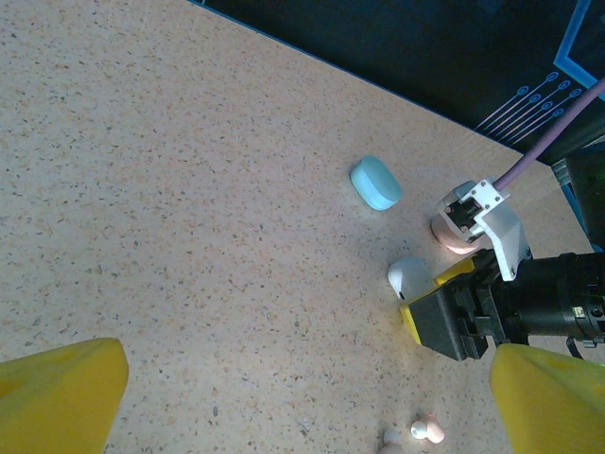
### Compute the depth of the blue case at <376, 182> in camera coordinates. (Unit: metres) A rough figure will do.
0.38 metres.

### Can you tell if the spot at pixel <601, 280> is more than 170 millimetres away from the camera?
Yes.

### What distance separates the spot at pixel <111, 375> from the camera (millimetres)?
86 millimetres.

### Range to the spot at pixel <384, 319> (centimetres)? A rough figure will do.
33 centimetres.

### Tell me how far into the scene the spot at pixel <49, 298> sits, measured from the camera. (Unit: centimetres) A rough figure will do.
21 centimetres.

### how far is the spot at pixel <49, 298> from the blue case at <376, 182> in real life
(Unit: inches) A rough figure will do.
11 inches.

